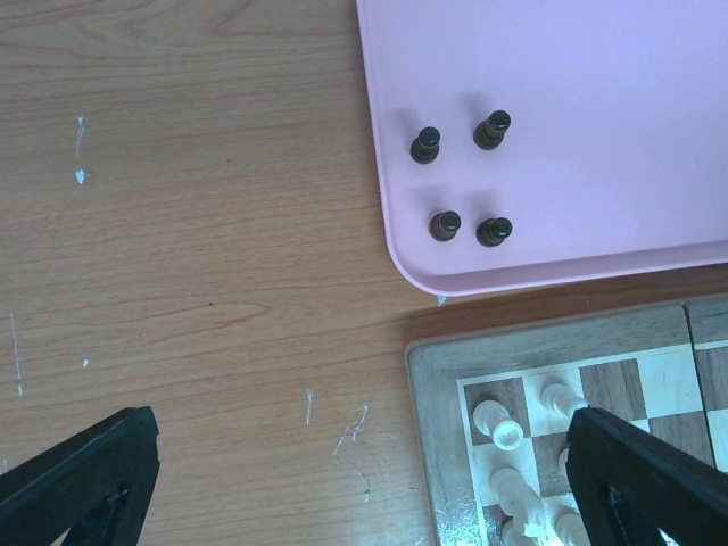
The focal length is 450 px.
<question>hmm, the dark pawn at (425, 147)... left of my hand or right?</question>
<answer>right</answer>
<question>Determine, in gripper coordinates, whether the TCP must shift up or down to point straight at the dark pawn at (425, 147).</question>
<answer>up</answer>
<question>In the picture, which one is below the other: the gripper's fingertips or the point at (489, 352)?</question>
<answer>the gripper's fingertips</answer>
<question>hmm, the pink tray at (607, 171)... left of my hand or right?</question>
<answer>right</answer>
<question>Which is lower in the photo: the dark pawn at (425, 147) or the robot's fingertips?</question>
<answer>the robot's fingertips</answer>
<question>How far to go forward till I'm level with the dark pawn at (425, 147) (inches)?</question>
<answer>approximately 6.5 inches</answer>
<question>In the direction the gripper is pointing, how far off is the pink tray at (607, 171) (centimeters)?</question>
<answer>approximately 18.1 centimeters</answer>
